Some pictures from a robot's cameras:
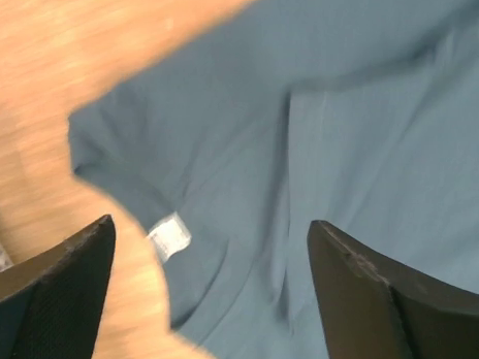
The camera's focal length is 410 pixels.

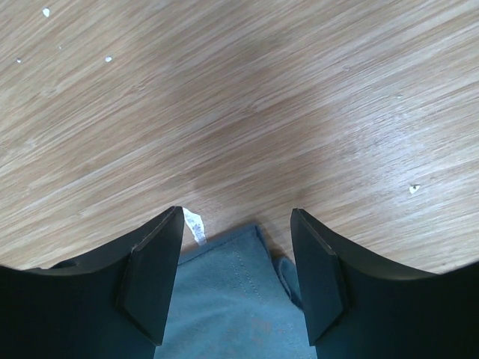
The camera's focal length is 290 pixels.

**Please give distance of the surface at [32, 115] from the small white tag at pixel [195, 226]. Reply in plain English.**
I'd say 4.4 in.

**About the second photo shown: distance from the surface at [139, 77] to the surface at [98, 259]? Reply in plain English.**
Straight line: 4.0 in.

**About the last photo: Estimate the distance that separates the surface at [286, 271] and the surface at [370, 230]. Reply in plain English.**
They're about 2.0 in apart.

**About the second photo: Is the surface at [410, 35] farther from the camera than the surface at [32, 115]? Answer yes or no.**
no

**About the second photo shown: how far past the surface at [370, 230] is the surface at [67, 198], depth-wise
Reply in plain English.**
The surface at [67, 198] is 1.0 in farther back.

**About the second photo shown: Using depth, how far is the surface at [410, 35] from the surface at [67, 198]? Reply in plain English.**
Straight line: 8.0 in.

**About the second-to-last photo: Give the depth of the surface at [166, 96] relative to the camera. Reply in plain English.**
Maybe 12.1 in.

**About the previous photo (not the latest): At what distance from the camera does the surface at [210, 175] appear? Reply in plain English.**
Its depth is about 12.5 in.

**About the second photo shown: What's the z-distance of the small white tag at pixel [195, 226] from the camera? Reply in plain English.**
The small white tag at pixel [195, 226] sits about 6.8 in away.

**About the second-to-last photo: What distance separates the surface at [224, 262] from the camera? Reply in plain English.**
Looks like 13.1 in.

